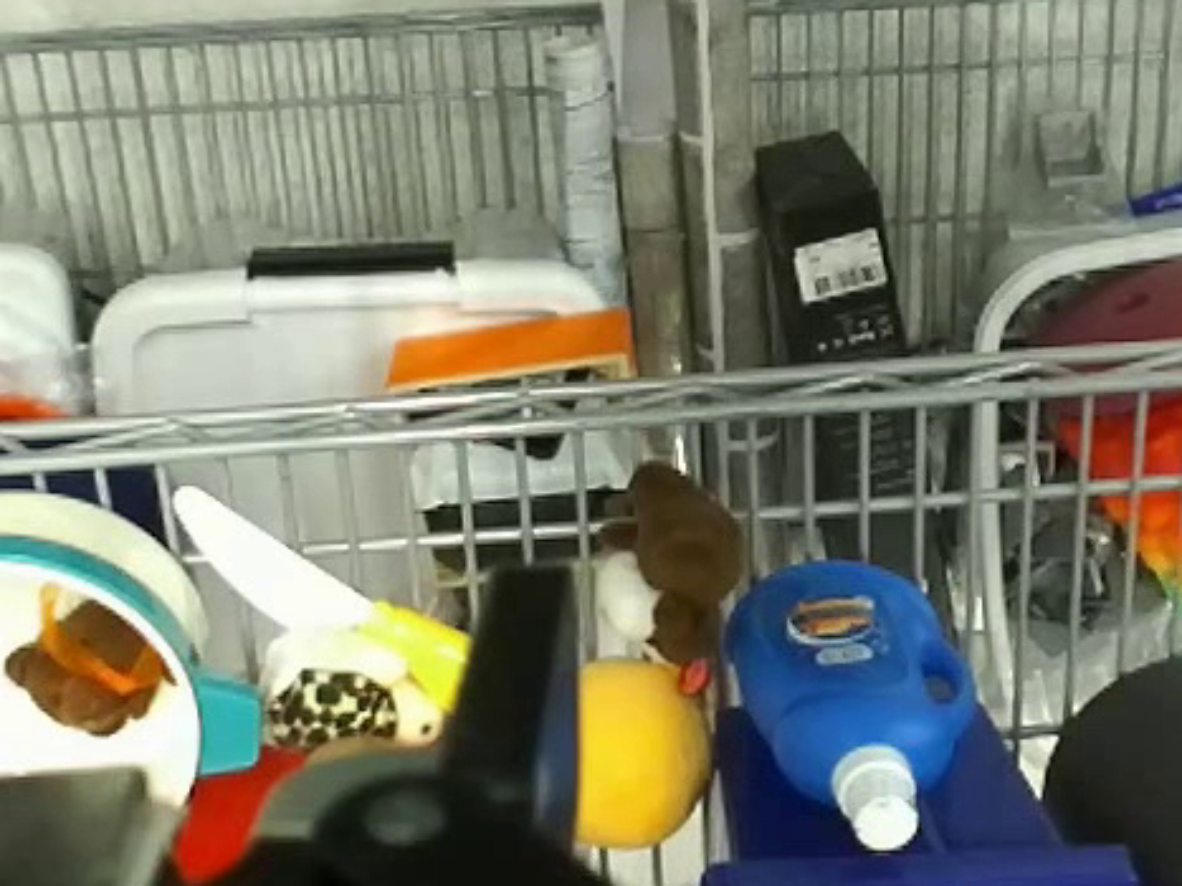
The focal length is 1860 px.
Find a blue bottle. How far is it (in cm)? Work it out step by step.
Position in the image: (854, 684)
Opposite edges: (770, 748), (951, 647)
Apparent size = sqrt((951 - 770)**2 + (748 - 647)**2) = 207 px
True size ~ 7.0 cm
Depth = focal length * true size / apparent size = 1860 * 7.0 / 207 = 62.9 cm
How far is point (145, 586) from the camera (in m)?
0.581
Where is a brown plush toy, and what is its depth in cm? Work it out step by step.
Position in the image: (674, 565)
Opposite edges: (639, 649), (698, 488)
Apparent size = sqrt((698 - 639)**2 + (649 - 488)**2) = 171 px
True size ~ 5.8 cm
Depth = focal length * true size / apparent size = 1860 * 5.8 / 171 = 63.1 cm
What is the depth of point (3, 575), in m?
0.594
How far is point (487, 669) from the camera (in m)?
0.135
